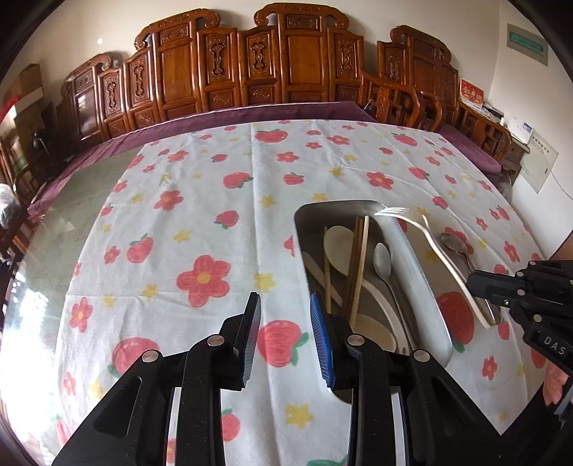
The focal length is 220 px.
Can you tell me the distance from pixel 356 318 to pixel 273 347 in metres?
0.09

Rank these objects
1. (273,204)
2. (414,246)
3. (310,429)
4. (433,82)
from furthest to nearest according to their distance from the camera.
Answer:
(433,82) → (273,204) → (414,246) → (310,429)

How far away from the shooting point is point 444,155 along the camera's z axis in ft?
1.58

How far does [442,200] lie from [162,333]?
500 mm

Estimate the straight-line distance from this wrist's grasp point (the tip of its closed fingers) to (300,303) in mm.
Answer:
104

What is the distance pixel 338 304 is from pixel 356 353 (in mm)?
151

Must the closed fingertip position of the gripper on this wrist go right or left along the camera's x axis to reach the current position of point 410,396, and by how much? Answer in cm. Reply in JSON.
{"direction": "right", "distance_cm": 4.3}

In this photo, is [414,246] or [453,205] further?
[453,205]

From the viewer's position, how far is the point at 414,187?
36.6 cm

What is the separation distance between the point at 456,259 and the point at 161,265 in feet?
1.38

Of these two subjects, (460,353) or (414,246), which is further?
(414,246)

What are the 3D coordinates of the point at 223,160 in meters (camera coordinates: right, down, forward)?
(-0.127, -0.170, 0.413)

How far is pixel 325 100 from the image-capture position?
3.373 feet

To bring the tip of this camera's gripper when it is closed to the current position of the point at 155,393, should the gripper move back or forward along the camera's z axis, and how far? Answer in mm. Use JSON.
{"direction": "back", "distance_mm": 80}

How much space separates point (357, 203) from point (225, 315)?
0.654 feet

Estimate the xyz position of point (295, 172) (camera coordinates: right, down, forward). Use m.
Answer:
(0.016, -0.126, 0.379)

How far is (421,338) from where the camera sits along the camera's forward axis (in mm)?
189

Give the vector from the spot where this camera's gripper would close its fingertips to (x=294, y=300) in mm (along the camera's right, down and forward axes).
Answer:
(9, 26, 101)

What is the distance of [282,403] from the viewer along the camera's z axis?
0.539 ft

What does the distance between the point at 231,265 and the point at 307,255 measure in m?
0.09

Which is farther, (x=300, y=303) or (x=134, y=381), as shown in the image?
(x=300, y=303)

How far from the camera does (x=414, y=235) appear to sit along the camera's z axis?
290mm

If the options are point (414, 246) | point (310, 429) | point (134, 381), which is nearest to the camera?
point (134, 381)

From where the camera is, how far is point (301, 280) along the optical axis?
24.8cm

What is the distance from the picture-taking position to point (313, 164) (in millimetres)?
399

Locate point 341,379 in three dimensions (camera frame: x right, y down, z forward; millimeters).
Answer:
(20, 48, 66)

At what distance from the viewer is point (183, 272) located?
0.25m
